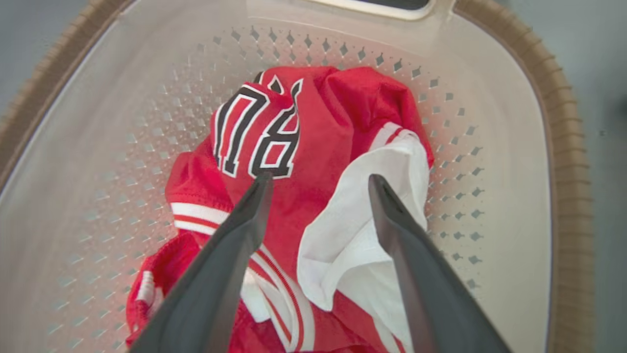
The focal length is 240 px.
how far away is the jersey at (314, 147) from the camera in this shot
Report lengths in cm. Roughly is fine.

14cm

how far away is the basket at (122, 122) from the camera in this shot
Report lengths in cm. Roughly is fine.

13cm

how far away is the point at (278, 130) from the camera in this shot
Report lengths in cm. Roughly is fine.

15cm

